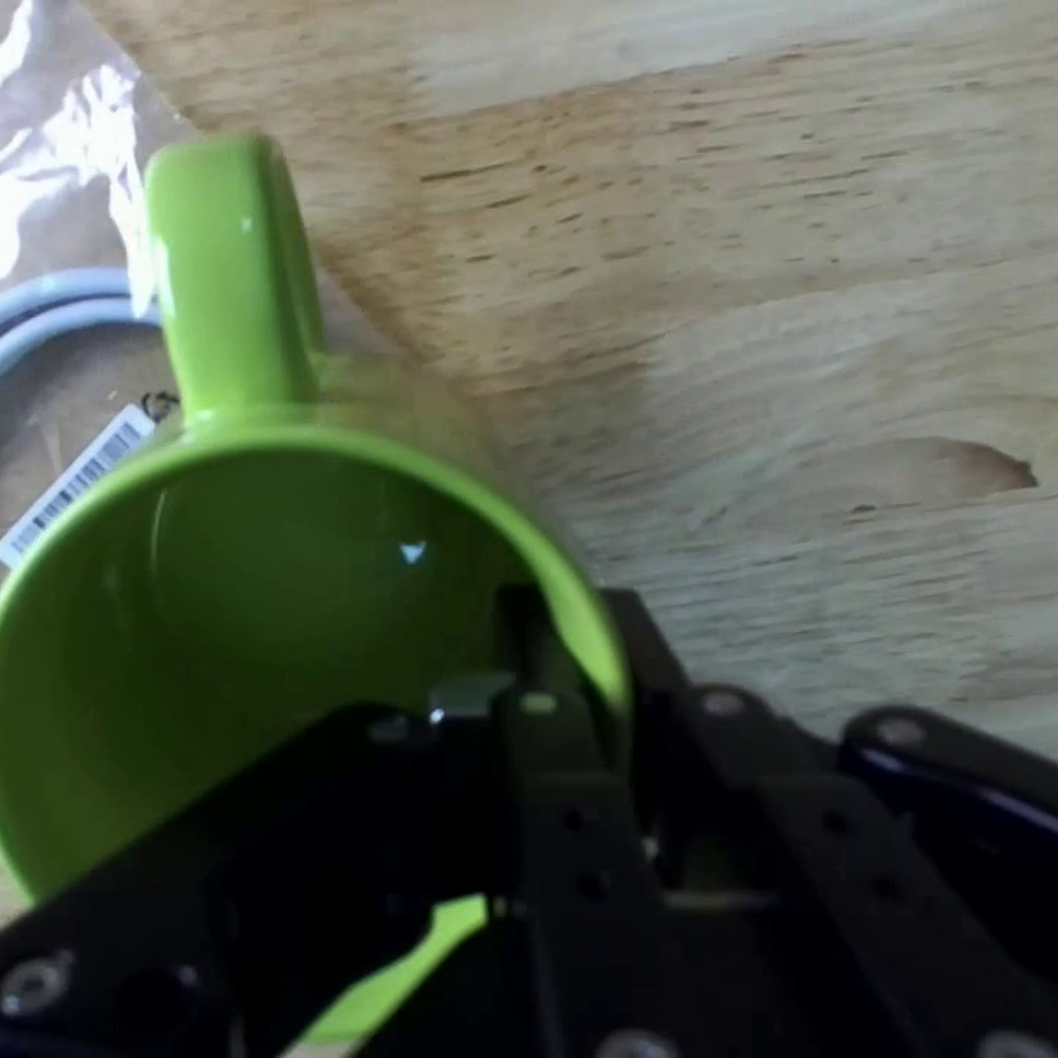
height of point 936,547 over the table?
approx. 0 mm
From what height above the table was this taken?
approx. 251 mm
